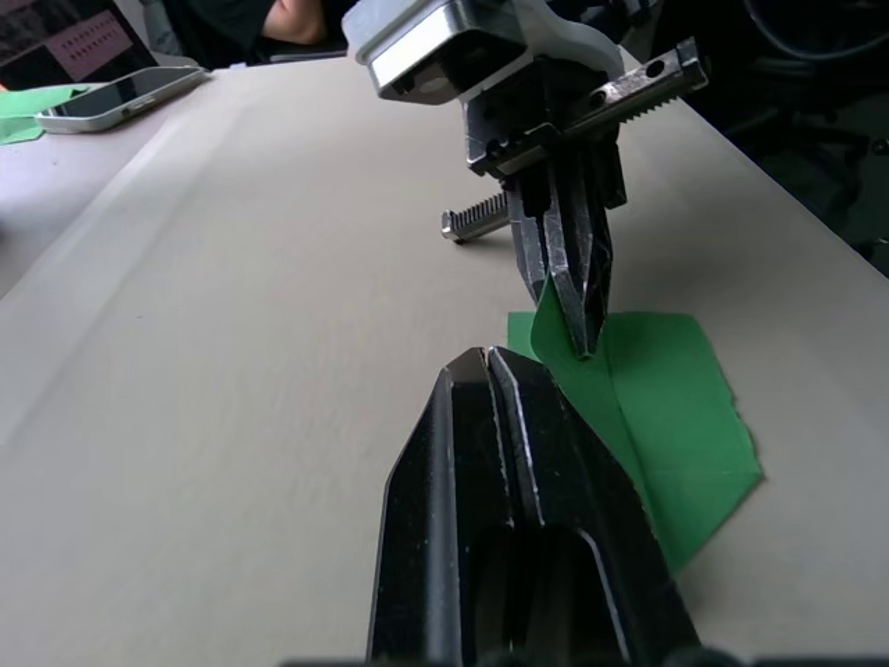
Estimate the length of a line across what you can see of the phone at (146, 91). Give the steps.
True span ≈ 16.2 cm
Edges: (43, 128), (205, 70)
Span in the image = √((205 - 43)² + (128 - 70)²) = 172 px
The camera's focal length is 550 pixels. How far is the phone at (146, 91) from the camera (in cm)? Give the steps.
Distance from the camera = focal length × true span / span in the image = 550 × 16.2 / 172 = 51.8 cm
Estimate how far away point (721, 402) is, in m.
0.177
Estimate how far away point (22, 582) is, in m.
0.157
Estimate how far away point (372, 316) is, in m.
0.230
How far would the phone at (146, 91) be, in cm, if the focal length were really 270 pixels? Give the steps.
Distance from the camera = focal length × true span / span in the image = 270 × 16.2 / 172 = 25.4 cm
